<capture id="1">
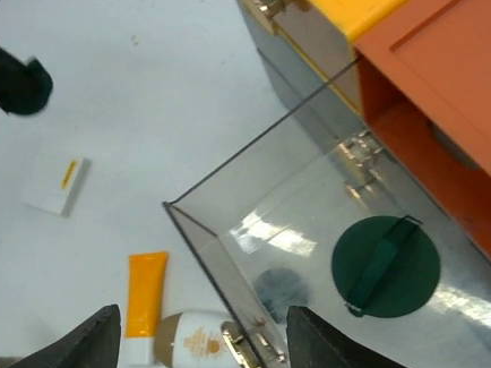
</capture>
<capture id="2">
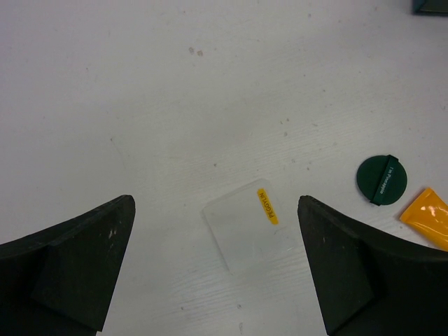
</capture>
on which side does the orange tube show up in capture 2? right
